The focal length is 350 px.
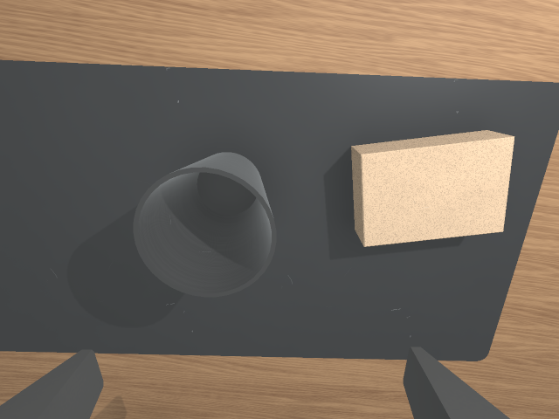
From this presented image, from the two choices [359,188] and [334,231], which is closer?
[359,188]

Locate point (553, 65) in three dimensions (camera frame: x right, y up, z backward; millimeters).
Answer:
(227, 119, -287)

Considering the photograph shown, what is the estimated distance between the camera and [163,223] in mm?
247

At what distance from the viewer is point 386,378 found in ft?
1.327

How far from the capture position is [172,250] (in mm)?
247

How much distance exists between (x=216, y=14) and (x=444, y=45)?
18.5cm

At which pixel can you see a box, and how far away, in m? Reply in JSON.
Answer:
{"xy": [431, 187], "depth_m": 0.281}

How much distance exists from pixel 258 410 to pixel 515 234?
34.8 centimetres

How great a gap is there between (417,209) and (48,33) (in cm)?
32.9

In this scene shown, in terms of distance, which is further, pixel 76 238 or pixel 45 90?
pixel 76 238

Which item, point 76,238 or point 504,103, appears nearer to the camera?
point 504,103

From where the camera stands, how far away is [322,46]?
280 millimetres

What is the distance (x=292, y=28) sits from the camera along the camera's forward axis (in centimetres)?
27.6

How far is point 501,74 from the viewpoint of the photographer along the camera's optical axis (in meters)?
0.289

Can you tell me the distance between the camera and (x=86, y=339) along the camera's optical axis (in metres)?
0.379

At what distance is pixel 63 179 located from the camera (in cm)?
31.6

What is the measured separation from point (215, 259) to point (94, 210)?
146 mm

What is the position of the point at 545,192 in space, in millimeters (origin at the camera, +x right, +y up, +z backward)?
(250, 16, -326)
